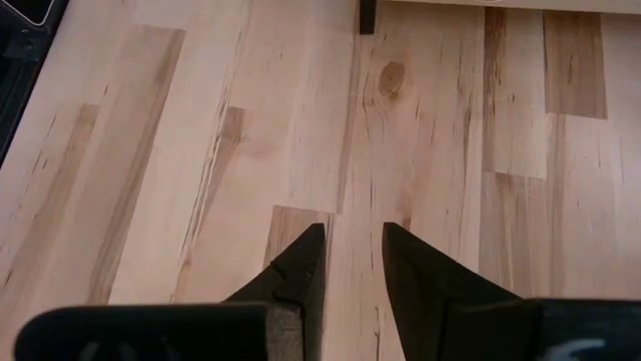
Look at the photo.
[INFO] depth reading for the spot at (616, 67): 237 mm
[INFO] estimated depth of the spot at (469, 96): 230 mm
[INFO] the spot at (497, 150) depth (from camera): 220 mm
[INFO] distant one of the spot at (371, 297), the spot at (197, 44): the spot at (197, 44)
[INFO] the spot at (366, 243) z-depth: 204 mm
